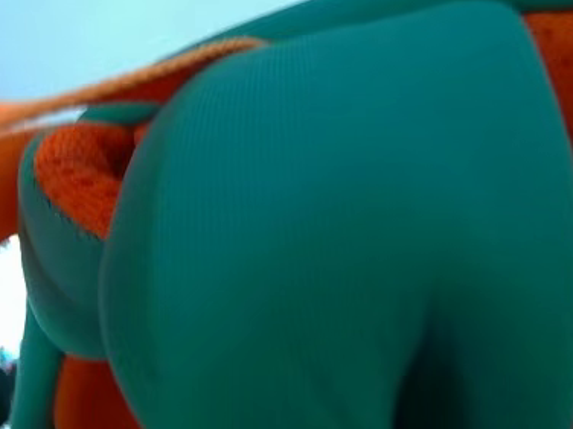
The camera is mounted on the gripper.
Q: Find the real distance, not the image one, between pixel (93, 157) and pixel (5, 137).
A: 13 millimetres
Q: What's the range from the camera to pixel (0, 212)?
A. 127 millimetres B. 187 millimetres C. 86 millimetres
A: C
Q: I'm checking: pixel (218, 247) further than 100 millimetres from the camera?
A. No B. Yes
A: A
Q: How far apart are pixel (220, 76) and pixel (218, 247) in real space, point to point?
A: 17 millimetres
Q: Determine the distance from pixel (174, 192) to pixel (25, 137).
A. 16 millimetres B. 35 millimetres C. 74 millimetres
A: B
